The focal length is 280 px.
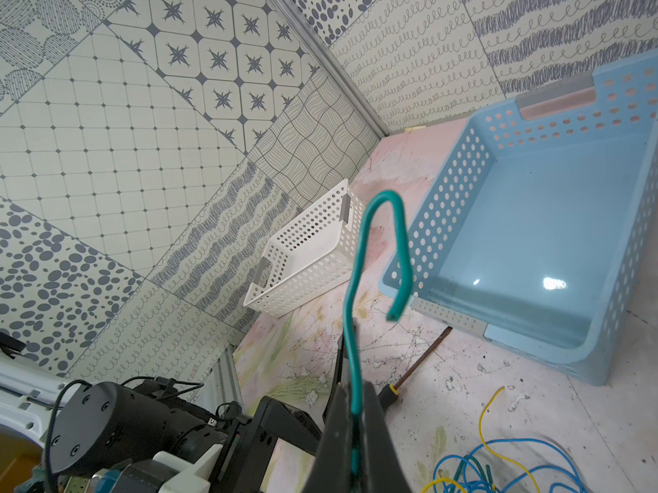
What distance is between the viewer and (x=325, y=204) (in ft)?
2.157

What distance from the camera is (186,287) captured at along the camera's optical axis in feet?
2.319

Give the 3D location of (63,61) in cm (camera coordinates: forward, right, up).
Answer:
(55.2, -49.3, 32.4)

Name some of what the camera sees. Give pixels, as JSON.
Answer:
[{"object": "green cable", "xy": [349, 311]}]

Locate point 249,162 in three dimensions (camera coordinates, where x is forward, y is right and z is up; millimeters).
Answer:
(717, -199, 200)

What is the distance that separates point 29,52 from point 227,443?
0.717 metres

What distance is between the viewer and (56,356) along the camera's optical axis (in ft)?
2.065

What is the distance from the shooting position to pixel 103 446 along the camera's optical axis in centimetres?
22.3

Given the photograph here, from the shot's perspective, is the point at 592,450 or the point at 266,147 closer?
the point at 592,450

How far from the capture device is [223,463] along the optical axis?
23.3cm

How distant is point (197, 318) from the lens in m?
0.729

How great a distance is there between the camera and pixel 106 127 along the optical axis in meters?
0.593

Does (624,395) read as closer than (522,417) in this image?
Yes

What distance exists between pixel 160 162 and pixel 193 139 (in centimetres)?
8.6

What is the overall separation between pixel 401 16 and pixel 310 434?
64.7 cm

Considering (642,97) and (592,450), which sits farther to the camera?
(642,97)

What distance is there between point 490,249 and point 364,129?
0.615 metres

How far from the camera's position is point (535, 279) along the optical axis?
0.276m
